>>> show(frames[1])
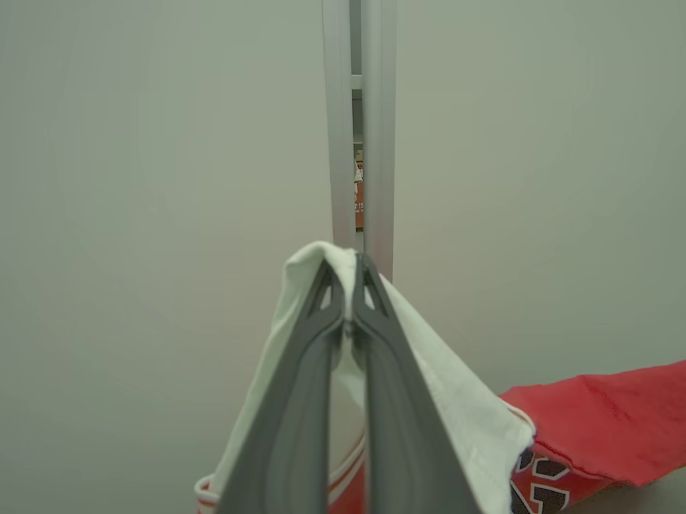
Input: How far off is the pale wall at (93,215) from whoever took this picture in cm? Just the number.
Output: 32.6
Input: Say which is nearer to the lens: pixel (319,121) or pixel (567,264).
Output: pixel (319,121)
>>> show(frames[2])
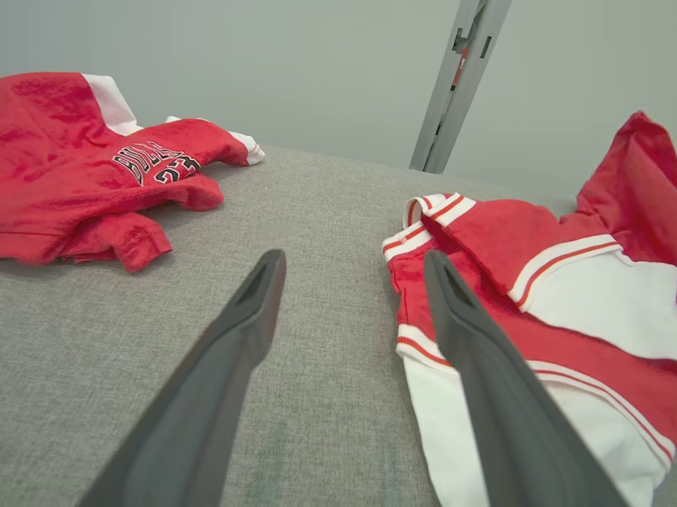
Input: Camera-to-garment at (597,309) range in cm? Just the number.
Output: 22.3
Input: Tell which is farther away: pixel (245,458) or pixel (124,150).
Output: pixel (124,150)
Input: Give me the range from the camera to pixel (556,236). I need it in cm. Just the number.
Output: 26.8
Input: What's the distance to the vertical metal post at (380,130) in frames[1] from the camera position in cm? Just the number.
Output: 40.8
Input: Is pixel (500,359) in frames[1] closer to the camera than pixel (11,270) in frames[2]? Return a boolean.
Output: False
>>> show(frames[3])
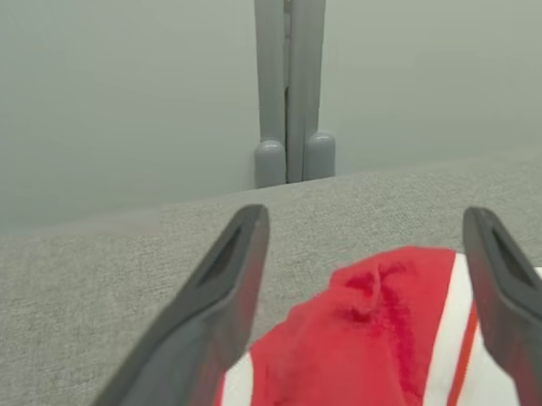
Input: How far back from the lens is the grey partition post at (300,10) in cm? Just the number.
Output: 53.5
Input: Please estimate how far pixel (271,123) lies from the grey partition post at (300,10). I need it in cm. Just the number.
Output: 14.0
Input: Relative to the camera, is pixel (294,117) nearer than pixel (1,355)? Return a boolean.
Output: False
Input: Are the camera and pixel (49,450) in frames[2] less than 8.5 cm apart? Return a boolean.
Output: False
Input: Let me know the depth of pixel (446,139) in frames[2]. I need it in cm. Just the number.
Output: 67.6
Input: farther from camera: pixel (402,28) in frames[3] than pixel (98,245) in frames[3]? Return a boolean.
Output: True
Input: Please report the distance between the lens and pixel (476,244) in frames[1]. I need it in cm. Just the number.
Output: 50.5
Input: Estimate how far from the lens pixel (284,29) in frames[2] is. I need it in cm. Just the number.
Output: 54.6
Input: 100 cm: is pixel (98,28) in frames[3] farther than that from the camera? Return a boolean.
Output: False
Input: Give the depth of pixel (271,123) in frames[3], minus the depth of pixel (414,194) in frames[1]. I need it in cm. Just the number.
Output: 16.1
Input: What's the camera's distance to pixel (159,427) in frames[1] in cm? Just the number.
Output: 41.2
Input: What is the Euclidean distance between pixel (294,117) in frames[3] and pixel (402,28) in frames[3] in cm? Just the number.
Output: 17.2
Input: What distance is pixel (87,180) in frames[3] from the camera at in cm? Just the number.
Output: 58.4
